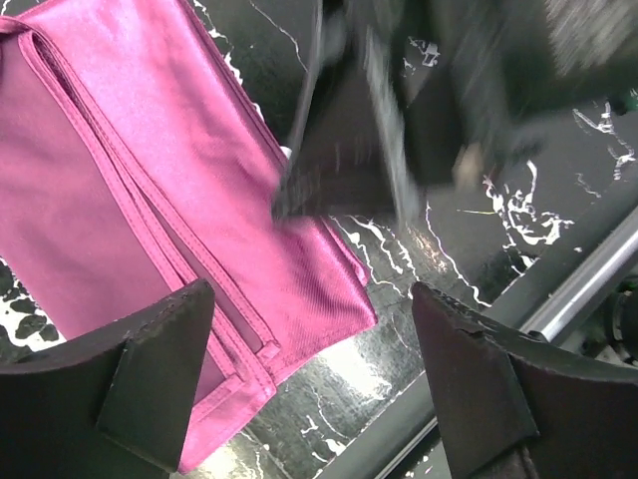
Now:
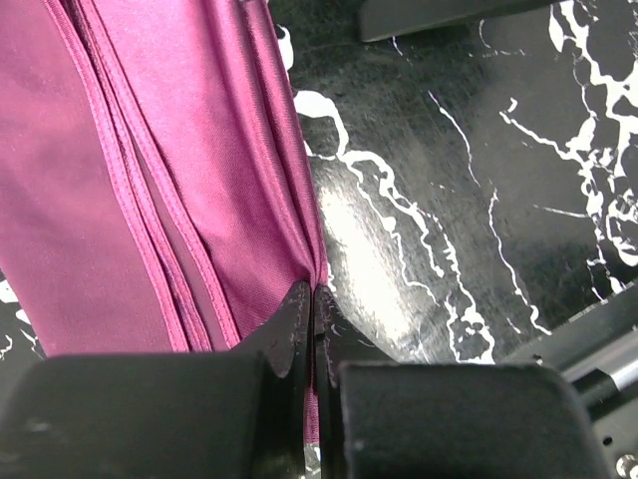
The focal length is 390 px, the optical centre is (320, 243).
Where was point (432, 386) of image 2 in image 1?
on the gripper
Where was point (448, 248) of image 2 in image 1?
[402, 251]
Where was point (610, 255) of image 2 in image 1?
[517, 239]
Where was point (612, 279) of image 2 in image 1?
[523, 257]
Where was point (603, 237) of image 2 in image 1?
[509, 226]
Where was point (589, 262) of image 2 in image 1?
[505, 247]
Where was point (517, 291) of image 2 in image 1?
[459, 276]
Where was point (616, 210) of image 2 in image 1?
[513, 205]
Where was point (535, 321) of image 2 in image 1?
[478, 298]
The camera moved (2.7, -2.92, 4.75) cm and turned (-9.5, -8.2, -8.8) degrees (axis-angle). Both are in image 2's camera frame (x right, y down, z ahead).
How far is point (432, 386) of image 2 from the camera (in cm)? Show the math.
In image 1: it moves with the camera, so can't triangulate
Estimated depth: about 3.3 cm
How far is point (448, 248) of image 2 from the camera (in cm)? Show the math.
In image 1: (402, 251)
Lens distortion: small
With the camera's turn undone = (402, 251) rotated by (9.5, 8.2, 8.8) degrees = (466, 203)
Shift in y = 203 - 248 = -45 px
Pixels from centre = 203 - 243 = -40 px
Depth = (focal length * move down - pixels from centre * move ahead) / shift = (390 * (-2.92) - (-40) * 4.75) / (-45) = (-1138.8 - (-190)) / (-45) = -948.8 / (-45) = 21.1 cm
